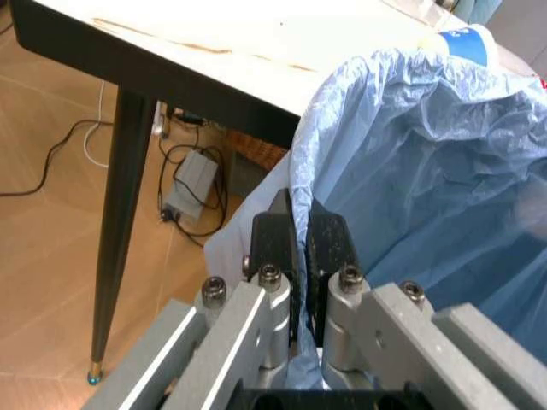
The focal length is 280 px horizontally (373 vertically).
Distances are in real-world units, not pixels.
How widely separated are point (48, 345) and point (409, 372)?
96.8 centimetres

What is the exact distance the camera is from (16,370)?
27.41 inches

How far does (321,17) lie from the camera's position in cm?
41.7

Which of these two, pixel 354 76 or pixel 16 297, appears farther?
pixel 16 297

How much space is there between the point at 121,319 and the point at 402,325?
3.118 ft

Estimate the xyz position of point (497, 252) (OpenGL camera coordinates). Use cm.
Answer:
(16.5, -2.5, -20.2)

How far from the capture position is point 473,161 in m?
0.191

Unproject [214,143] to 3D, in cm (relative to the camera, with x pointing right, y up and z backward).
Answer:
(-28.4, 23.7, -135.7)

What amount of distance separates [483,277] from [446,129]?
97 millimetres

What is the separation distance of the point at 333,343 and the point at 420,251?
0.168 metres

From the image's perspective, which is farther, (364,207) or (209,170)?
(209,170)

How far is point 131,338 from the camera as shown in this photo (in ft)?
2.703

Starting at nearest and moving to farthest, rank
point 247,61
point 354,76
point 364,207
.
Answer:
point 354,76 < point 364,207 < point 247,61

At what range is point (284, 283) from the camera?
9.0cm

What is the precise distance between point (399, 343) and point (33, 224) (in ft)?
3.707

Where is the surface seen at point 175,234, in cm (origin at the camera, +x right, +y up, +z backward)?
(-36.9, -7.8, -104.8)

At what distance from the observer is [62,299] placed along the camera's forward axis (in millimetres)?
806

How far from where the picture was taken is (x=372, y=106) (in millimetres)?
163

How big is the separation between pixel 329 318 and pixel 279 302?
19mm

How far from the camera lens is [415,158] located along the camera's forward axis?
0.640 feet

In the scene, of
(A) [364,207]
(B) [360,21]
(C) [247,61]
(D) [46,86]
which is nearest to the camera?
(A) [364,207]

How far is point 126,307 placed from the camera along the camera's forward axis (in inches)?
33.99

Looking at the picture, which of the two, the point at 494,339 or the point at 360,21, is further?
the point at 360,21
